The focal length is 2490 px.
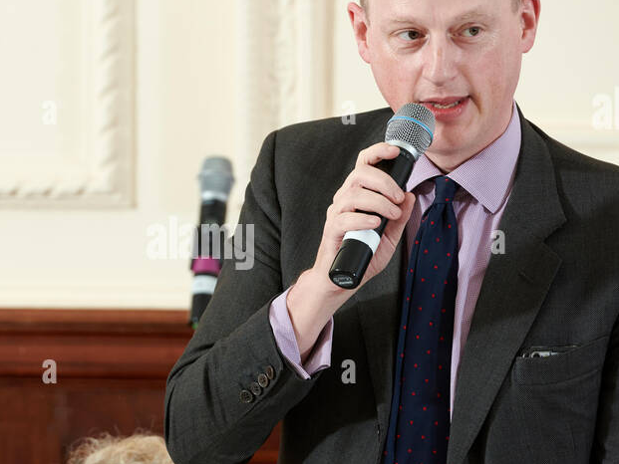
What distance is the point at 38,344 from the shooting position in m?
6.23

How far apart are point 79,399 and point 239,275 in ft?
10.2

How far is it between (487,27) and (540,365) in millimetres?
393

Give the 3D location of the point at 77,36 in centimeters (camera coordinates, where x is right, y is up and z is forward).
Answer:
(-61, 52, 656)

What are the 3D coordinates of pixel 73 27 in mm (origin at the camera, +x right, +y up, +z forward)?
(-624, 542, 6564)

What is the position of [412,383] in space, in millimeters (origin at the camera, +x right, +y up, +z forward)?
(121, -179, 2927)

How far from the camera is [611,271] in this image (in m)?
2.94

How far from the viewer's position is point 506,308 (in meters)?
2.91

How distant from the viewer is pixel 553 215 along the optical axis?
3001 millimetres

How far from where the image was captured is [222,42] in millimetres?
6521

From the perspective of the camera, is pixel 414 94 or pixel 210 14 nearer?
pixel 414 94

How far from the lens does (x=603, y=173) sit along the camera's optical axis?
312 centimetres

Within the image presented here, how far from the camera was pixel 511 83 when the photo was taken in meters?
2.99

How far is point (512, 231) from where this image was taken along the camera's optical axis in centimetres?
298

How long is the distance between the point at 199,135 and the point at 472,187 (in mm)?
3485

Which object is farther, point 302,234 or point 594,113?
point 594,113

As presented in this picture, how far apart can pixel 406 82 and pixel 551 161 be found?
0.31 metres

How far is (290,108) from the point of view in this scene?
6478mm

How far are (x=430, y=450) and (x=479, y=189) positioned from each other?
375 mm

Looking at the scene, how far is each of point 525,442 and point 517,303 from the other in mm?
171

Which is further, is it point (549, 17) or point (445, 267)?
point (549, 17)
